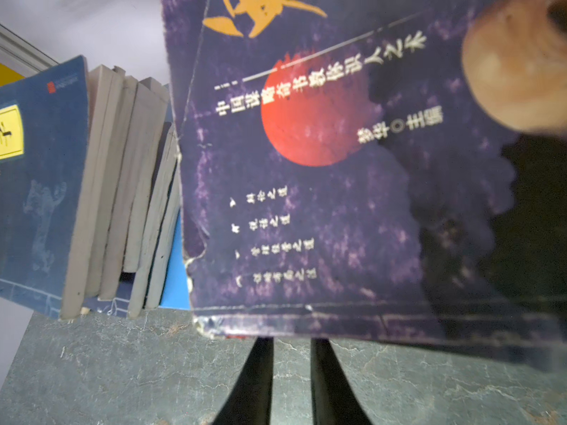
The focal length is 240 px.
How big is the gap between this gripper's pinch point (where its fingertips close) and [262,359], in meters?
0.022

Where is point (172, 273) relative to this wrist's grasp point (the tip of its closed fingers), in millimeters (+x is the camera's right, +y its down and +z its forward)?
(-79, -8, 75)

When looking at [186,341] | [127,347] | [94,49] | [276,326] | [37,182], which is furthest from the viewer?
[94,49]

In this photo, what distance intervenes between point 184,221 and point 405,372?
0.760 ft

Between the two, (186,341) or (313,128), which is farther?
(186,341)

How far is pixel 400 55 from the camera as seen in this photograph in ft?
0.197

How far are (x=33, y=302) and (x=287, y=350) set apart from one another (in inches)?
8.32

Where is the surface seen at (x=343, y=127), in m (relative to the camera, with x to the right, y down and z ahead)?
(0.017, -0.022, 0.065)

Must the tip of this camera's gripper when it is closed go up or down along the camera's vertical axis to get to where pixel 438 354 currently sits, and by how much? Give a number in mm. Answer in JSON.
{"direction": "down", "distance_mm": 66}

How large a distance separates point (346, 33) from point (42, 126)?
0.613ft

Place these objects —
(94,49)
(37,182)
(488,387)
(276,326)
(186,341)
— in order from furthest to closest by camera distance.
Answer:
(94,49), (186,341), (488,387), (37,182), (276,326)

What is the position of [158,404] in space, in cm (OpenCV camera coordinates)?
(-16.0, 23.2, 31.9)

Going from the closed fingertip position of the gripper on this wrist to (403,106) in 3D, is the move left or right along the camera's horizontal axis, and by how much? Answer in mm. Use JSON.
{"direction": "right", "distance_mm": 29}

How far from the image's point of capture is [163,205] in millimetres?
172

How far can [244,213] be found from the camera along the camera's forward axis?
7.3cm

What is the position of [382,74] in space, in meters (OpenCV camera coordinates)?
(0.026, -0.034, 0.062)

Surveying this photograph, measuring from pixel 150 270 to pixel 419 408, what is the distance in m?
0.238

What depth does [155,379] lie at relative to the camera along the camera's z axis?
333 millimetres

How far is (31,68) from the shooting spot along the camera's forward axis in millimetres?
512

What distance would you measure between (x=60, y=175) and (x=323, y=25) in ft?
0.523

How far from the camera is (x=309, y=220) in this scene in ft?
0.215

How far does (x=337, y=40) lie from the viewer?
0.066 m

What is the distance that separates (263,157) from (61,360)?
0.591 metres

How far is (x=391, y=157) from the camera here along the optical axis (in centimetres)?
6.0

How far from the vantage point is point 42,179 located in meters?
0.148

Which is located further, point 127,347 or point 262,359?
point 127,347
